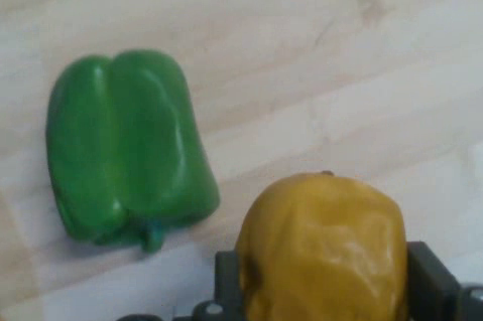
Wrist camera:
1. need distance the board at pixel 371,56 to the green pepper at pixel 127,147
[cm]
about 12.8 cm
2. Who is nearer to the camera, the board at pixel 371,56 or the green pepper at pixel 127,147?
the green pepper
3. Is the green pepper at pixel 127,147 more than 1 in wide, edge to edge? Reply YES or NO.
YES
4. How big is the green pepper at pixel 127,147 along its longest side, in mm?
about 89 mm
